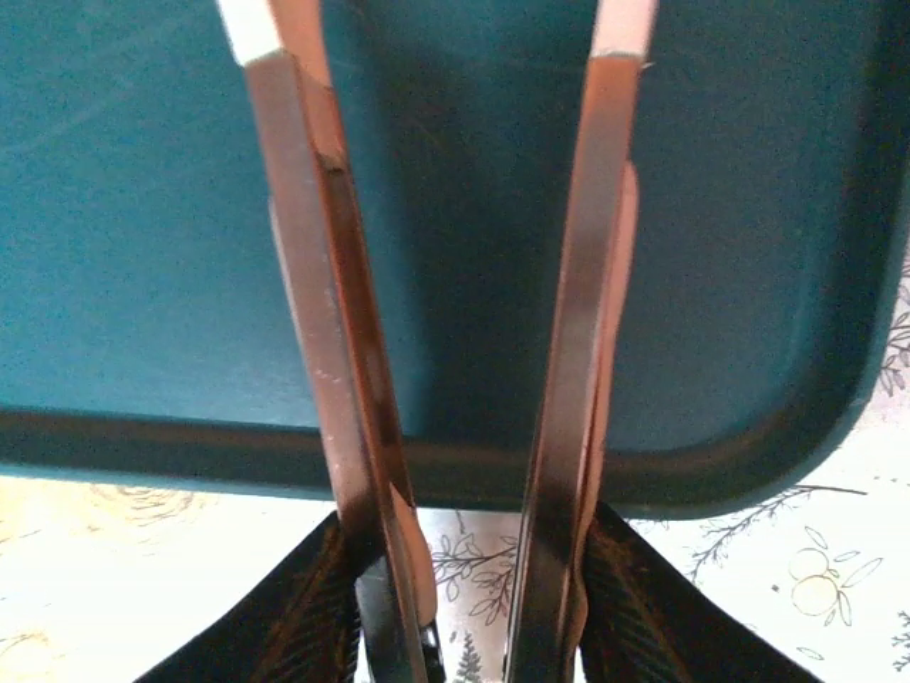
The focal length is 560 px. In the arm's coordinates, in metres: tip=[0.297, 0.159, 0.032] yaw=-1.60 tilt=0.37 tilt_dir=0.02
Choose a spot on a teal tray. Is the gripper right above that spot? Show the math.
Teal tray: at (152, 370)
Spot straight below the gripper: (469, 506)
Error right in the picture ≈ -0.065 m
Error up in the picture ≈ 0.026 m
Picture right, in the arm's axes = (cos(yaw), sin(yaw)) = (cos(-1.60), sin(-1.60)) = (-0.029, -1.000)
Picture up, in the arm's axes = (-sin(yaw), cos(yaw)) = (1.000, -0.029)
Move = error right * picture right + error up * picture up = -0.065 * (-0.029, -1.000) + 0.026 * (1.000, -0.029) = (0.028, 0.064) m
Goal = tip + move = (0.297, 0.159) + (0.028, 0.064) = (0.325, 0.223) m
Length of the move = sqrt(0.028^2 + 0.064^2) = 0.070 m
Lined up (within 0.02 m)? 0.070 >= 0.02, so no
